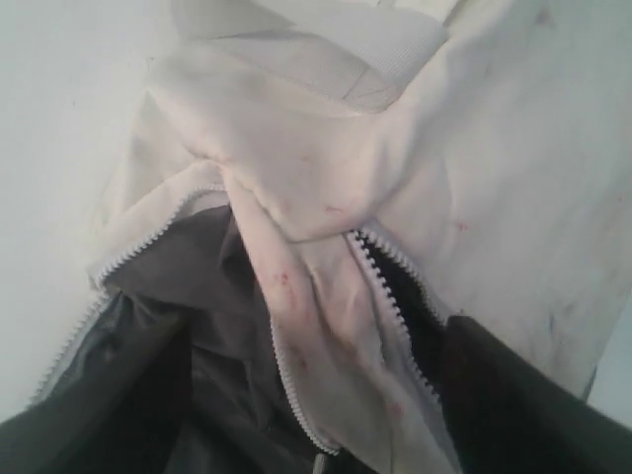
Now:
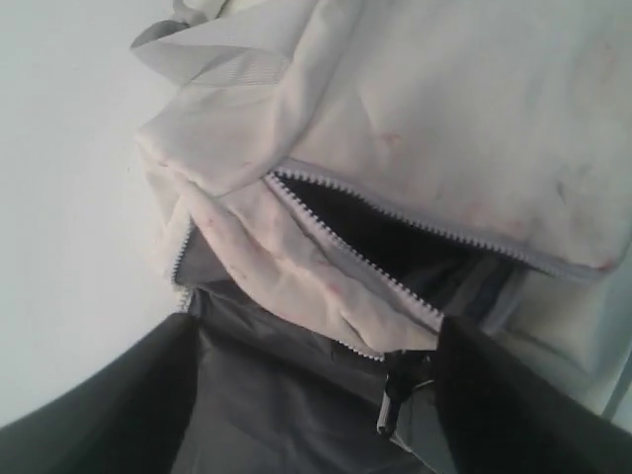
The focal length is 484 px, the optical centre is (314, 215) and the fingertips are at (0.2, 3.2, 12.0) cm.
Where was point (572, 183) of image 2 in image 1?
[560, 320]
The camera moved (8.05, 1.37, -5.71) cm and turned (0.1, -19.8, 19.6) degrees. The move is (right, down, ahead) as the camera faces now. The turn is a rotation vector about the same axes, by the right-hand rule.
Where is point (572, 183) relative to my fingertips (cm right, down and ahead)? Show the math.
In image 1: (560, 320)
Lens distortion: small
Corrected for the turn = (560, 320) rotated by (-0.1, 19.8, -19.6) degrees = (857, 203)
Disparity in x = 857 - 572 = 285 px
Pixels from centre = 857 - 314 = 543 px
Depth = (focal length * move right - pixels from centre * move ahead) / disparity = (484 * 8.05 - 543 * (-5.71)) / 285 = (3896.2 - (-3100.53)) / 285 = 6996.73 / 285 = 24.5 cm
Right of the camera: about 12.8 cm
Down from the camera: about -1.6 cm
From the fingertips = (right, down, depth) - fingertips = (12.8, -1.6, 24.5) - (0.2, 3.2, 12.0) = (12.6, -4.8, 12.5) cm
Between the fingers? no
